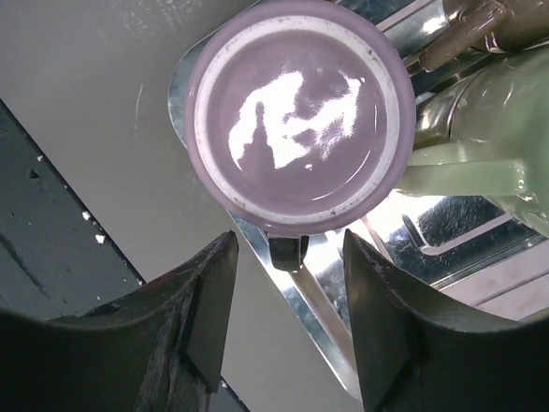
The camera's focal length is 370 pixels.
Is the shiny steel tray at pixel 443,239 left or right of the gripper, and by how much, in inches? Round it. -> Right: 4 inches
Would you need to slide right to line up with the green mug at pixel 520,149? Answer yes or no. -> Yes
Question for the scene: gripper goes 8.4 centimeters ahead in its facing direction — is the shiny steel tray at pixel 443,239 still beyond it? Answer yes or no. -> No
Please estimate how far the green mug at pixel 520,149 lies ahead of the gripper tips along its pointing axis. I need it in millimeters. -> 16 millimeters
